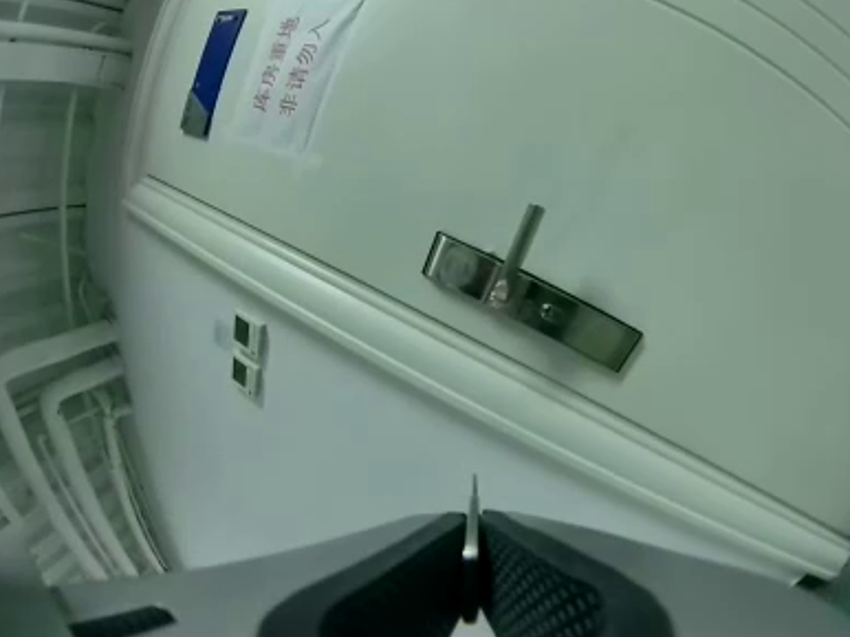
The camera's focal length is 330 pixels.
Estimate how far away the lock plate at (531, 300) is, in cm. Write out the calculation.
True span ≈ 32.6 cm
Opposite edges: (429, 252), (631, 354)
Span in pixels = sqrt((631 - 429)^2 + (354 - 252)^2) = 226 px
Depth = focal length * true span / span in pixels = 330 * 32.6 / 226 = 47.6 cm
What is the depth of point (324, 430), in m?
0.665
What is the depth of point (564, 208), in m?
0.414
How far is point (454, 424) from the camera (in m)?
0.568
